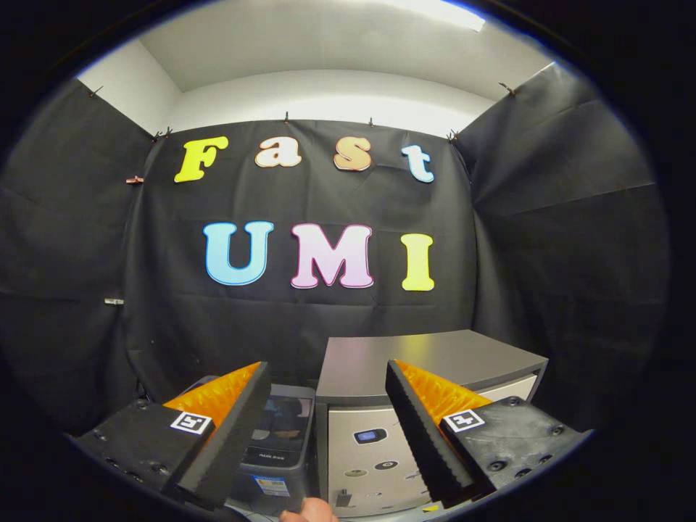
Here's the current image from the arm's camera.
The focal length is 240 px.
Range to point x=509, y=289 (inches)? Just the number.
34.8
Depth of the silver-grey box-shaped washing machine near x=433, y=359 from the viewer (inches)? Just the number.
14.7
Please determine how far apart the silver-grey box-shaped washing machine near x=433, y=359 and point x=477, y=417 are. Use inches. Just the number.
13.9
